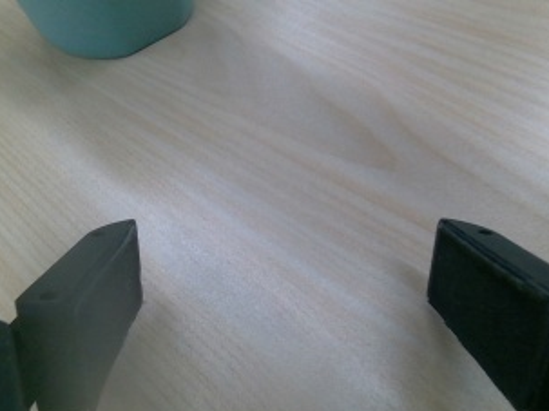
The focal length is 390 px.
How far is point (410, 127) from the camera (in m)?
0.138
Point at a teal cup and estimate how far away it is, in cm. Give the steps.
Pixel: (98, 29)
Edges: (38, 28), (176, 28)
Apparent size = 176 − 38 = 138 px
Real size ≈ 5.5 cm
Distance = focal length × real size ÷ apparent size = 390 × 5.5 ÷ 138 = 15.5 cm
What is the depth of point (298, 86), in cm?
15.1
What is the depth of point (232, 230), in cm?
12.2
